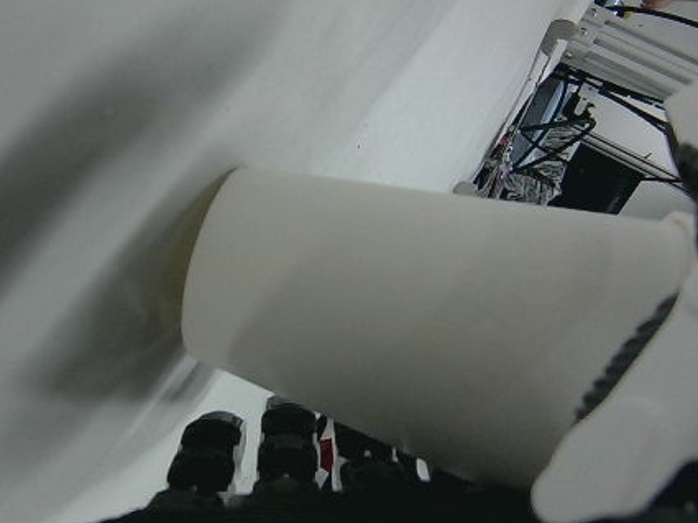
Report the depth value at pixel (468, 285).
About 11.9 centimeters.

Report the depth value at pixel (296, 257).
About 13.3 centimeters.

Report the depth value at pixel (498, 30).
About 43.5 centimeters.

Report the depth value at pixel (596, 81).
About 82.8 centimeters.

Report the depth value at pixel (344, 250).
About 13.0 centimeters.

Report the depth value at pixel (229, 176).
About 18.9 centimeters.

